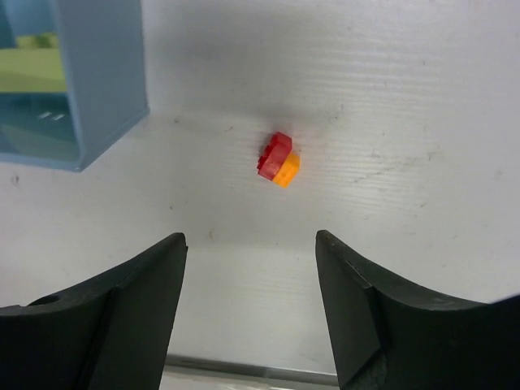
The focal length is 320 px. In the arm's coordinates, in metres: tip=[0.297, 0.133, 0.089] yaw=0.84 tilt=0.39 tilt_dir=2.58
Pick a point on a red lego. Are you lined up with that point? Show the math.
Red lego: pixel (279, 148)
Where the gripper would land: (260, 178)
Error right in the picture ≈ 0.011 m
Error up in the picture ≈ 0.025 m
Picture right, in the arm's axes = (cos(yaw), sin(yaw)) = (cos(0.84), sin(0.84)) = (0.667, 0.745)
Picture up, in the arm's axes = (-sin(yaw), cos(yaw)) = (-0.745, 0.667)
Move = error right × picture right + error up × picture up = 0.011 × (0.667, 0.745) + 0.025 × (-0.745, 0.667) = (-0.011, 0.025) m
Goal = tip + move = (0.297, 0.133) + (-0.011, 0.025) = (0.286, 0.158) m
Distance to move = √((-0.011)² + 0.025²) = 0.027 m
Lined up (within 0.02 m)? 0.027 ≥ 0.02, so no
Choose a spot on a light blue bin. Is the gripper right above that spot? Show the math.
Light blue bin: pixel (53, 129)
Where the gripper would land: (260, 178)
Error right in the picture ≈ -0.092 m
Error up in the picture ≈ 0.046 m
Picture right, in the arm's axes = (cos(yaw), sin(yaw)) = (cos(0.84), sin(0.84)) = (0.667, 0.745)
Picture up, in the arm's axes = (-sin(yaw), cos(yaw)) = (-0.745, 0.667)
Move = error right × picture right + error up × picture up = -0.092 × (0.667, 0.745) + 0.046 × (-0.745, 0.667) = (-0.096, -0.038) m
Goal = tip + move = (0.297, 0.133) + (-0.096, -0.038) = (0.201, 0.095) m
Distance to move = √((-0.096)² + (-0.038)²) = 0.103 m
Lined up (within 0.02 m)? 0.103 ≥ 0.02, so no
